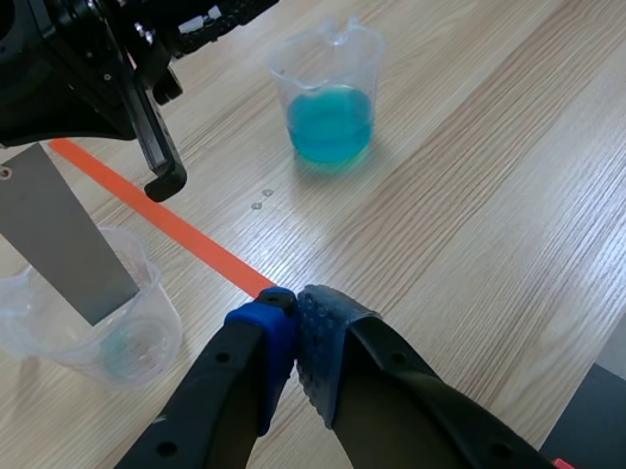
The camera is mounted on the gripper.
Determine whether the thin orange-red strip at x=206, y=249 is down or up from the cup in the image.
down

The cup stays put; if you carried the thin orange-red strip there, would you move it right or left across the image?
right

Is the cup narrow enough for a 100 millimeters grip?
yes

